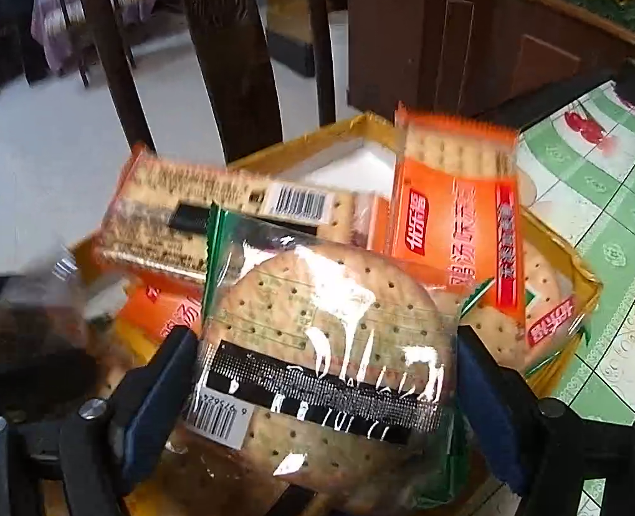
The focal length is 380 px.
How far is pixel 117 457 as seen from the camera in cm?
6.3

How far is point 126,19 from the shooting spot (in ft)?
7.082

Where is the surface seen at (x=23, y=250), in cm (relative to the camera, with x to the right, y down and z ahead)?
(-119.9, -0.2, 123.3)

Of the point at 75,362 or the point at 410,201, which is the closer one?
the point at 75,362

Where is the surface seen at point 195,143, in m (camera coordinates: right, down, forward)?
(-0.539, -0.495, 1.575)

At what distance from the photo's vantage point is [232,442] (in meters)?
0.092

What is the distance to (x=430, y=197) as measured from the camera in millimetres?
148

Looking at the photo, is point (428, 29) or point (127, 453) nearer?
point (127, 453)

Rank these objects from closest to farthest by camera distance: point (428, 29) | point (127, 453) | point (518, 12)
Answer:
point (127, 453) → point (518, 12) → point (428, 29)

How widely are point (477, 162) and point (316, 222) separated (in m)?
0.077

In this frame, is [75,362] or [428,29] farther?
[428,29]

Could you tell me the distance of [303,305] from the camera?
104mm

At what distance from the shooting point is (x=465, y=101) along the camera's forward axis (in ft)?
4.361

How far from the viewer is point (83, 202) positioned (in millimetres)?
1389

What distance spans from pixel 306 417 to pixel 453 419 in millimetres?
40

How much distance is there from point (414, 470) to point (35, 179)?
2090 mm

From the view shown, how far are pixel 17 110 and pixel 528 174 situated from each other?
3.215 metres

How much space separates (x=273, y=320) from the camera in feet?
0.340

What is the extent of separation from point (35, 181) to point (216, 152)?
991mm

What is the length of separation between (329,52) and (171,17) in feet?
10.127

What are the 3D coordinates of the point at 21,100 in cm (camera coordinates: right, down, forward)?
(-239.4, -120.4, 220.8)

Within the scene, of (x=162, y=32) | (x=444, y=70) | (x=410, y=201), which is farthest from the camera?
(x=162, y=32)

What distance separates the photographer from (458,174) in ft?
0.504
